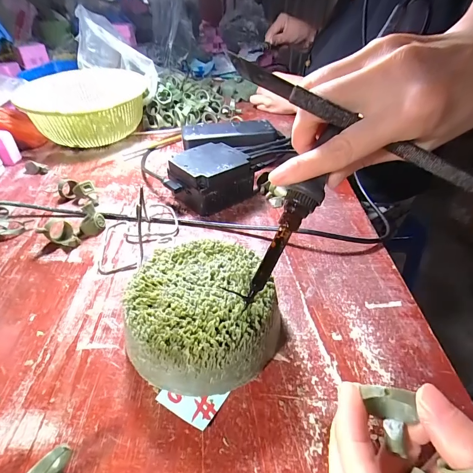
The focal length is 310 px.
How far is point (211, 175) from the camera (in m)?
0.338
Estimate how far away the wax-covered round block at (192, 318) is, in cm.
21.7
